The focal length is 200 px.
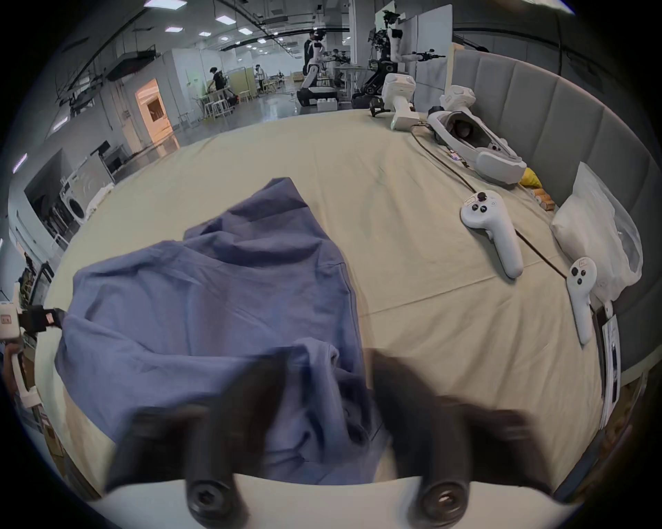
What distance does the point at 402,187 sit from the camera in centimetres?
27.5

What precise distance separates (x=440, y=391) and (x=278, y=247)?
18.6 cm

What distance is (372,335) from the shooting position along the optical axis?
0.156 meters

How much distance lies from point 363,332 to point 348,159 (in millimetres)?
310

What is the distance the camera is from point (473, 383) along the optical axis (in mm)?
121

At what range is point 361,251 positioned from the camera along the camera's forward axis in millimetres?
208

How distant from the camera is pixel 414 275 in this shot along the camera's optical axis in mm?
187

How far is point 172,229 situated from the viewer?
253mm

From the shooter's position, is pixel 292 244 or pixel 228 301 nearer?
pixel 228 301

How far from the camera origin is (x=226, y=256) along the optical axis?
0.528 ft

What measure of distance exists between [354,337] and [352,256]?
0.099 metres

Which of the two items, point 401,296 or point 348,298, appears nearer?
point 348,298

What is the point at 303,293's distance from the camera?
0.150m

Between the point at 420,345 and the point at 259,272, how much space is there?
0.152m

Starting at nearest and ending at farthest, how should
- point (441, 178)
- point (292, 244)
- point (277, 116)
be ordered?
point (292, 244)
point (441, 178)
point (277, 116)

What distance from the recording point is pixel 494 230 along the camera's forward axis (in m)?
0.191

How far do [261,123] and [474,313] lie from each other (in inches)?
33.36

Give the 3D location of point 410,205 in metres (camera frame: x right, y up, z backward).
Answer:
(0.111, 0.082, -0.250)

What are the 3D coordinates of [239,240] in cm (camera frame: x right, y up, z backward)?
(-8.3, 2.2, -16.5)

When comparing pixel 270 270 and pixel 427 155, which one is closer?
pixel 270 270

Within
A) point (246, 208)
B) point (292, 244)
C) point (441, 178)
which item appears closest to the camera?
point (292, 244)

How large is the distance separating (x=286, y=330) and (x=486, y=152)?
0.445m

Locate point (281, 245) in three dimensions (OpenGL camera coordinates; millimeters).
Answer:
(-43, 16, -166)
